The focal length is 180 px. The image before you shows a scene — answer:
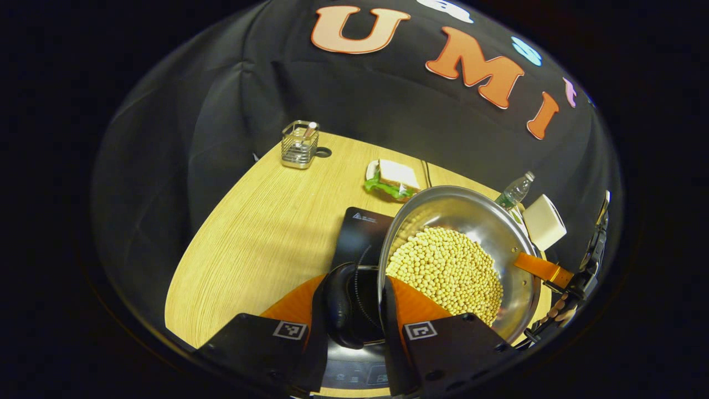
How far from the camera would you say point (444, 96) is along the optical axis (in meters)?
0.39

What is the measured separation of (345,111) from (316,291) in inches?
23.31

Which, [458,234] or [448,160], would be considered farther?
[448,160]

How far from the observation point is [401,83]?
0.41 metres

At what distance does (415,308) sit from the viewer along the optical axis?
81 mm

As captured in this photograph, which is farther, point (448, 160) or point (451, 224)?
point (448, 160)

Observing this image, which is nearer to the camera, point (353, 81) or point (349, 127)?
point (353, 81)

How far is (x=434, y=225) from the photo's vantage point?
0.726ft

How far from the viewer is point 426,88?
392 mm

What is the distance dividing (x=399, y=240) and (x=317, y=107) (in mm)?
571

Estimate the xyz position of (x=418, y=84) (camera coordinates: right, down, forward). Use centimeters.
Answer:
(19.2, -39.6, 38.9)

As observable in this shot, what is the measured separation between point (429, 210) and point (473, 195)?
0.07 metres

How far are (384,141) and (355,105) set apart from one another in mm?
177

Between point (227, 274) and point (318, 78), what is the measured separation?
0.64 m

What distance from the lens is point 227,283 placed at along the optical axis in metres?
0.18

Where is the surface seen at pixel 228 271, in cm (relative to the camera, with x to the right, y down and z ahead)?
(-19.1, 12.1, 19.5)

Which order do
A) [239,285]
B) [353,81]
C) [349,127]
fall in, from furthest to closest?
[349,127]
[353,81]
[239,285]

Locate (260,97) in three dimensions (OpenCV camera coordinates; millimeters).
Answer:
(-371, -462, 502)

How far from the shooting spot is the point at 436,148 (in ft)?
1.79

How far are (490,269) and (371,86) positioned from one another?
0.60 meters

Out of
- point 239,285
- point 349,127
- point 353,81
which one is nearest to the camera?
point 239,285

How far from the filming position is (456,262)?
19.2 cm

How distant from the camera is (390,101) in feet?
1.54
